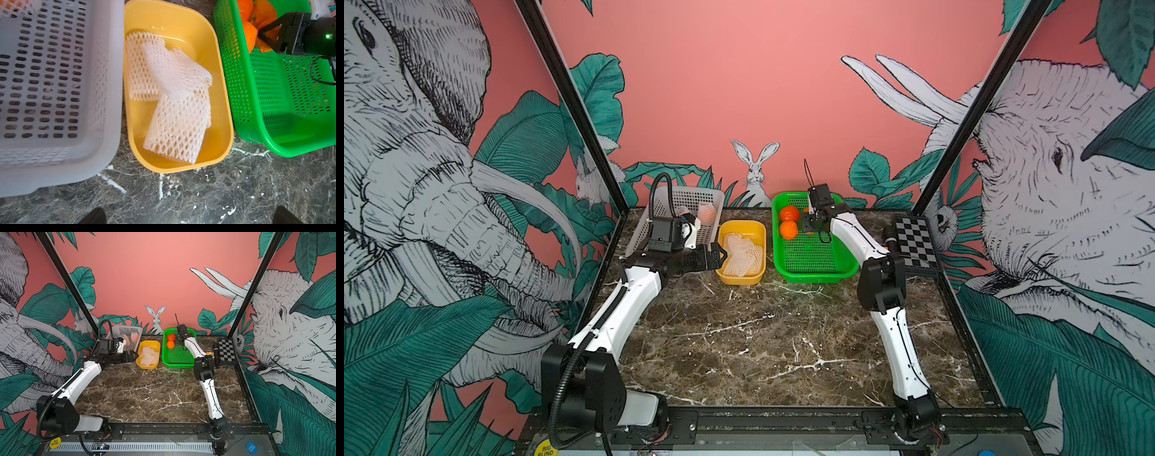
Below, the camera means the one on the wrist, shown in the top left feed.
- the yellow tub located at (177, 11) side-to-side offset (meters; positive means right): -0.017
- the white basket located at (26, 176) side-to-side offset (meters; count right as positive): -0.124
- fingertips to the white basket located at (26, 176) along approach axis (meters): 0.037
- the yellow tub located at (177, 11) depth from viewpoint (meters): 0.292
